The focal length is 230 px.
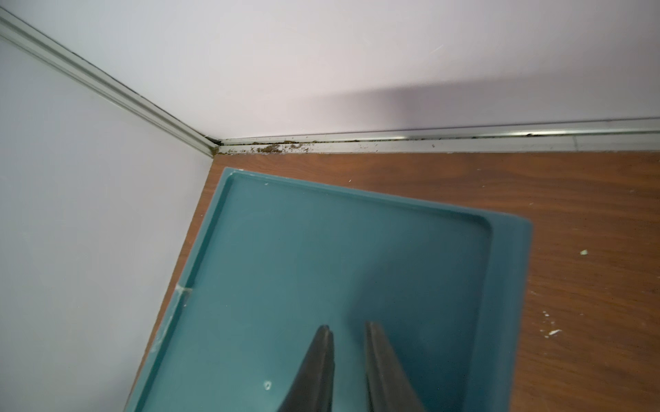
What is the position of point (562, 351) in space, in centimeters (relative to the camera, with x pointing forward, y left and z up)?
(23.0, -22.7, -13.6)

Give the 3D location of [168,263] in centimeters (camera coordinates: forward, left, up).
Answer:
(56.8, 41.3, -13.1)

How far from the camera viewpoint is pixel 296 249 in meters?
0.13

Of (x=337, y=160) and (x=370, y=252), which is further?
(x=337, y=160)

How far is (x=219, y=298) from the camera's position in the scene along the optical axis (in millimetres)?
142

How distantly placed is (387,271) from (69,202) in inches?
23.62

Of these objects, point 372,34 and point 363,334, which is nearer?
point 363,334

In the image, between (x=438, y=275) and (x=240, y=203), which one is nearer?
(x=438, y=275)

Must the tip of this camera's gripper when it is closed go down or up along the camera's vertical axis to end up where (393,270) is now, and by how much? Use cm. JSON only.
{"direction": "up", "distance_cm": 2.4}

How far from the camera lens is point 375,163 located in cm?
39.4

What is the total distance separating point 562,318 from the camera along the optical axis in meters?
0.24

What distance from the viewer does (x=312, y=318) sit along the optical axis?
114 millimetres

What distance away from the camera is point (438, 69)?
244 mm

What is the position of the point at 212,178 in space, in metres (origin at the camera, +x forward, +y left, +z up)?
(0.571, 0.304, 0.066)

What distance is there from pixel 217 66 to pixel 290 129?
0.487 feet

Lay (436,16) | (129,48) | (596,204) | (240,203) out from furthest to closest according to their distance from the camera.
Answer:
(129,48), (596,204), (436,16), (240,203)

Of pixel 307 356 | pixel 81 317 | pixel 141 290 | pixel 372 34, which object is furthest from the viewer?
pixel 141 290

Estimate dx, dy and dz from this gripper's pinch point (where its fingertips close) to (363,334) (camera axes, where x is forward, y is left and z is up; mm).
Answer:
(7, -12, -2)

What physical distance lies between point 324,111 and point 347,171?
0.10 metres

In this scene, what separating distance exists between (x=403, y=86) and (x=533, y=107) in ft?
0.49

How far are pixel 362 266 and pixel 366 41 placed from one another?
0.715 ft

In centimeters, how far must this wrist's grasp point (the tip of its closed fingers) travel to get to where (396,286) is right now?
3.2

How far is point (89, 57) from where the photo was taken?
36.9 cm

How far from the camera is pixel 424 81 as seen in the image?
0.865 feet

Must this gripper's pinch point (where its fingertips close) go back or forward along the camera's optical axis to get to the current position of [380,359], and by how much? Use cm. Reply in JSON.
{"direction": "back", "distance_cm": 2.3}

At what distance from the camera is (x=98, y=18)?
0.29 meters

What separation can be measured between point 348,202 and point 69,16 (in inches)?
17.99
